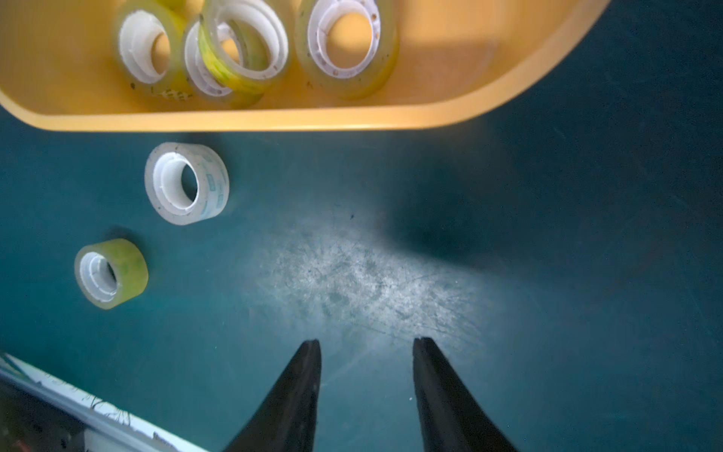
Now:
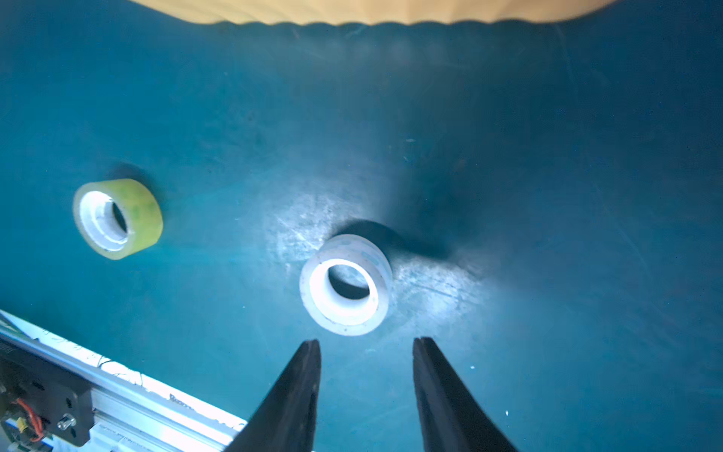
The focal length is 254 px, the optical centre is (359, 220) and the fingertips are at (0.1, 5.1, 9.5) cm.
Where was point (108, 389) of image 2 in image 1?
[99, 429]
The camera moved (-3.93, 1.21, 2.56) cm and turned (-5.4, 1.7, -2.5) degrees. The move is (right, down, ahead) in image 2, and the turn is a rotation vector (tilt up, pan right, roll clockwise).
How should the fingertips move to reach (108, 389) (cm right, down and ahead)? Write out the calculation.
Match in image 1: (99, 429)
Lens distortion: small
Without the rotation = (99, 429) rotated by (5.4, -1.7, 2.5) degrees = (93, 386)
Shift in x = 93 - 108 = -15 px
Pixels from centre = 93 - 359 = -266 px
Depth = (focal length * move right - pixels from centre * move ahead) / shift = (254 * (-3.93) - (-266) * 2.56) / (-15) = (-998.22 - (-680.96)) / (-15) = -317.26 / (-15) = 21.2 cm
Right of the camera ≈ -21.1 cm
Down from the camera ≈ 13.3 cm
From the fingertips = (right, down, depth) - fingertips = (-21.1, 13.3, 21.2) - (0.1, 5.1, 9.5) = (-21.2, 8.2, 11.7) cm
Between the fingers? no
